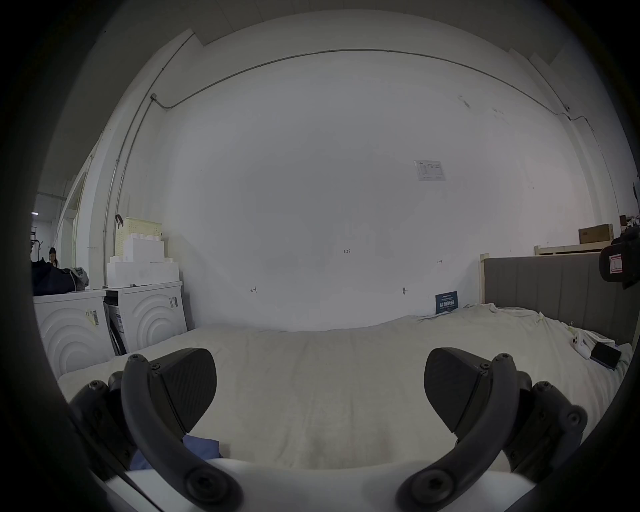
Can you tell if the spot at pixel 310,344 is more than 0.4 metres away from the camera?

Yes

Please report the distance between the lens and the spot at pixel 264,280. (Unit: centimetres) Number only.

122.1

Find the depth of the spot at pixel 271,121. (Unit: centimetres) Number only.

126.8

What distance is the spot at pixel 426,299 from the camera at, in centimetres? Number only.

108.7

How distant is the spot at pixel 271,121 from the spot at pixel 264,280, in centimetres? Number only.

127.7

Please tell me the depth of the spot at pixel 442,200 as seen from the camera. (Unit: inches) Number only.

43.2

